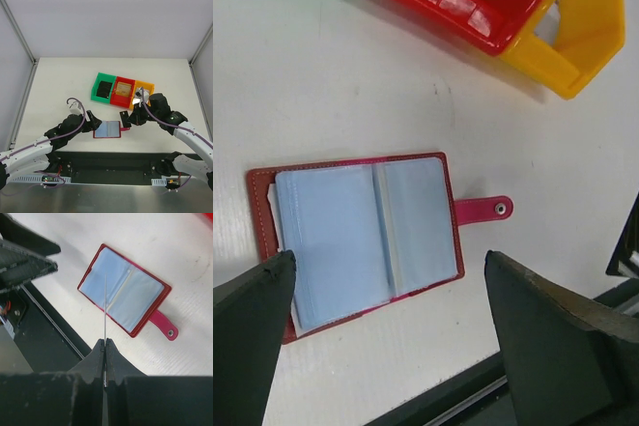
est. distance the flat red bifold card holder at (420, 234) to the blue-grey pockets at (328, 243) (millimetres) = 76
which nearer the flat red bifold card holder at (420, 234) vs the blue-grey pockets at (328, 243) = blue-grey pockets
camera depth of point (476, 367) (millimetres) = 332
